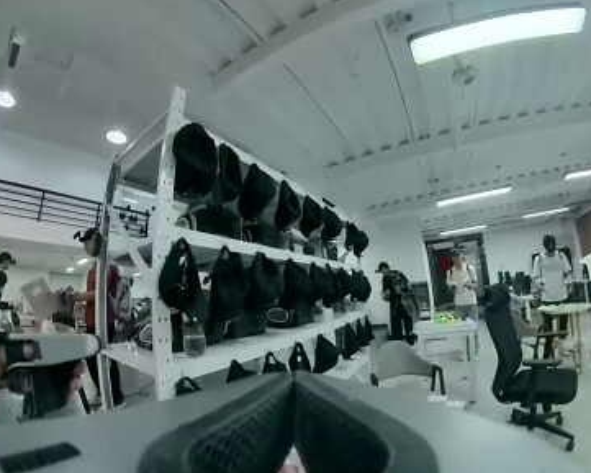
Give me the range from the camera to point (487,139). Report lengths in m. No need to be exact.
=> approx. 2.3 meters
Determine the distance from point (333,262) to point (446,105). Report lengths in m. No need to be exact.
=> approx. 2.0 meters
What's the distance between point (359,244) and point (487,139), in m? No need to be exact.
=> approx. 1.9 meters
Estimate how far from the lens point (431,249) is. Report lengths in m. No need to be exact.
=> approx. 5.8 meters
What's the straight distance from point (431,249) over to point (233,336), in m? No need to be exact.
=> approx. 6.0 meters
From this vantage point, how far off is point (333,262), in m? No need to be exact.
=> approx. 1.7 meters
